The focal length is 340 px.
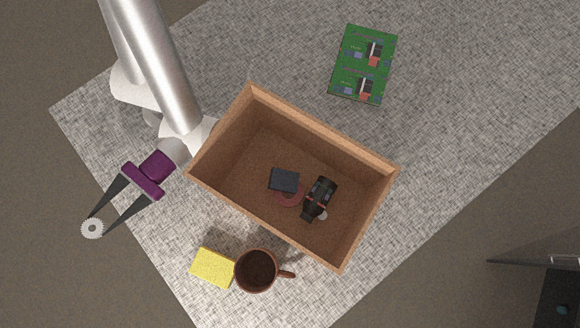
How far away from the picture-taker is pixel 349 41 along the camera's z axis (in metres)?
0.84

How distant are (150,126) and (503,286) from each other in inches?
66.91

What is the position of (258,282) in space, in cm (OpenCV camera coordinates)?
(-6.6, 25.2, 72.7)

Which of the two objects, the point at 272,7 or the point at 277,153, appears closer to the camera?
the point at 277,153

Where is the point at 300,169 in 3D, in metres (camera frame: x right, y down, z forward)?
(0.024, 0.013, 0.783)

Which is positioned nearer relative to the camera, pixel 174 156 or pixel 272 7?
pixel 174 156

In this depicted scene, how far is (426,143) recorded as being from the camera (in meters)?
0.80

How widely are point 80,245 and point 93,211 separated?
126.6 centimetres

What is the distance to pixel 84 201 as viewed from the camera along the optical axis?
5.677ft

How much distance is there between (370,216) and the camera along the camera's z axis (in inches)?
21.37

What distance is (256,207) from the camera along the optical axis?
0.77 meters

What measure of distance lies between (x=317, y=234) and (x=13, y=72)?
207.2cm

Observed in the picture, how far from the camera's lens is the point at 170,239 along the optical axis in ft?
2.47

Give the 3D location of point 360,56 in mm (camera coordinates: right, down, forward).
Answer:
(170, -261, 832)

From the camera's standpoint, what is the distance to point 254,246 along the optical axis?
0.75m

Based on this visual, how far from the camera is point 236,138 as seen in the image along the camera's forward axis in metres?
0.69

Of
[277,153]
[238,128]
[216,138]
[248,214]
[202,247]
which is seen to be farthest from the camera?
[277,153]

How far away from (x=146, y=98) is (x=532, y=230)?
6.018 feet

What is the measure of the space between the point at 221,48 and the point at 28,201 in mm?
1521

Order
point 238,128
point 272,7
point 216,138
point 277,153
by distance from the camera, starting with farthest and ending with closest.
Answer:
point 272,7, point 277,153, point 238,128, point 216,138

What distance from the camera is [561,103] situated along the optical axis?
0.82 meters

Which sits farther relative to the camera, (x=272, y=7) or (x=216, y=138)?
(x=272, y=7)

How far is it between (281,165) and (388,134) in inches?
10.24
